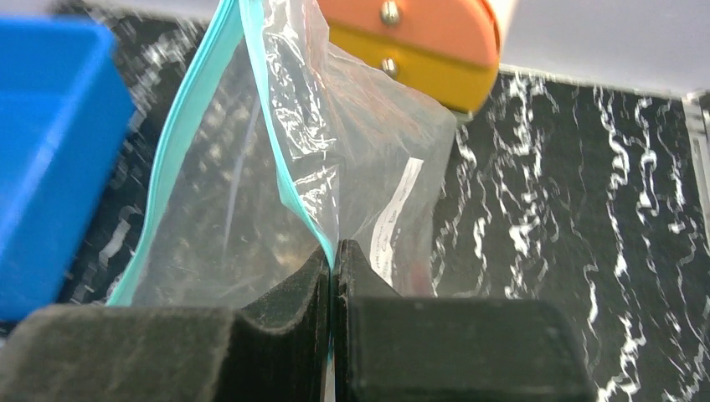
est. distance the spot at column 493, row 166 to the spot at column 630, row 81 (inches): 11.3
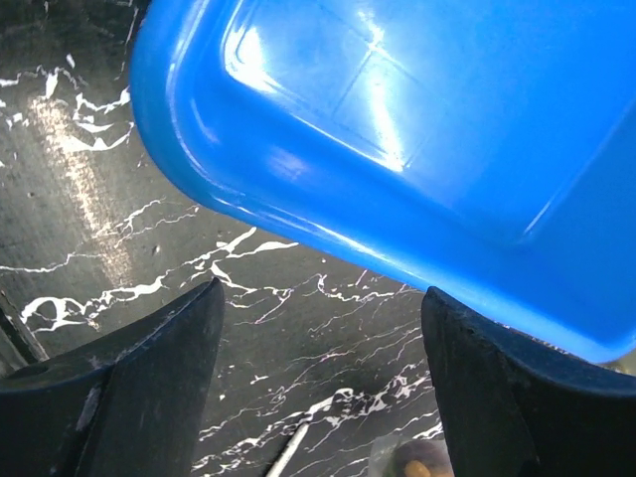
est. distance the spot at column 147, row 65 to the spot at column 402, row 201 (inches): 9.0
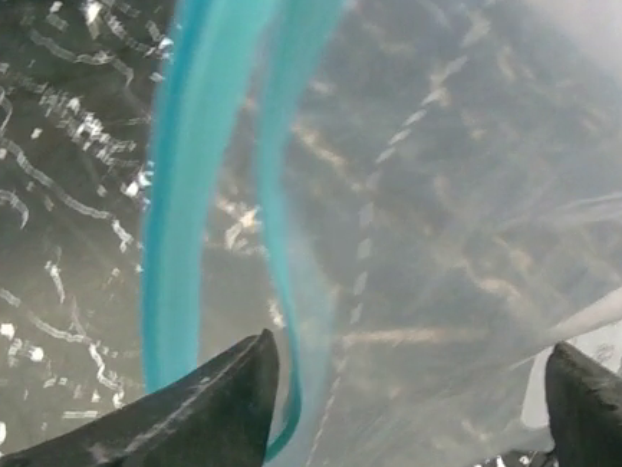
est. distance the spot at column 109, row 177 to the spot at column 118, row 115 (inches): 2.2
